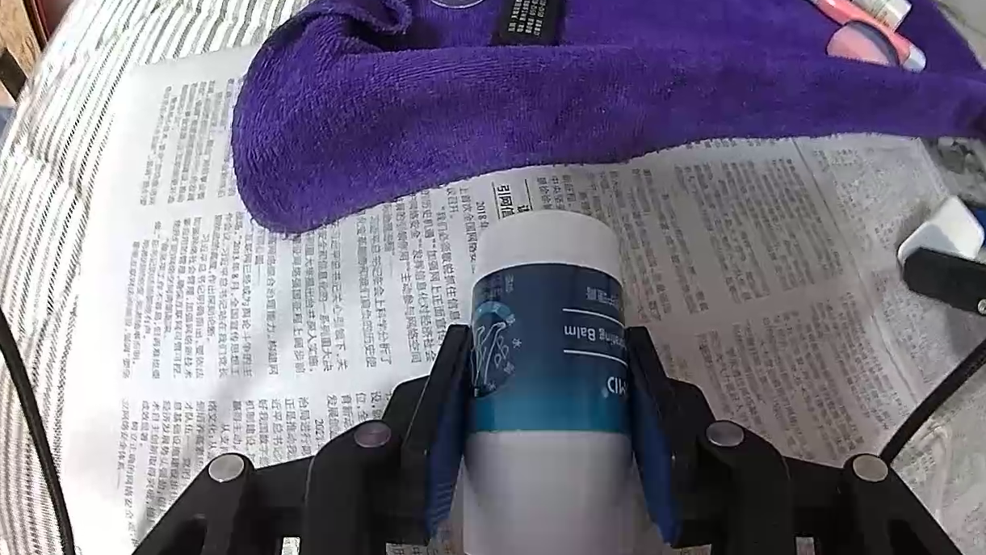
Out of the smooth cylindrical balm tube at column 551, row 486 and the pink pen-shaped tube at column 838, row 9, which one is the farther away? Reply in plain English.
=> Looking at the smooth cylindrical balm tube at column 551, row 486 and the pink pen-shaped tube at column 838, row 9, the one further back is the pink pen-shaped tube.
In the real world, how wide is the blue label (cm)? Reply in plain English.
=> To fit around the blue label, the fingers should spread 3.2 centimetres.
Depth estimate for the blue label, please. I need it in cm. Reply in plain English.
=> Measured from the camera, the blue label is 9.7 centimetres away.
